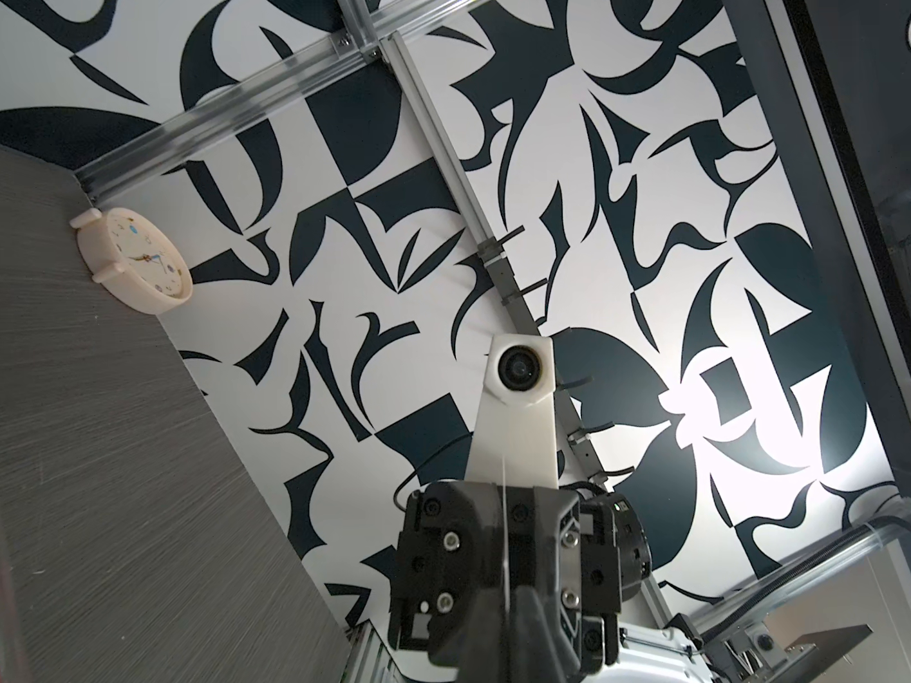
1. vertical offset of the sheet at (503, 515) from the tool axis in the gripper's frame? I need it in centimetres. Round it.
Down 4 centimetres.
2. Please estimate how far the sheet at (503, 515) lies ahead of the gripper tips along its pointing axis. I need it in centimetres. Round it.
About 7 centimetres.
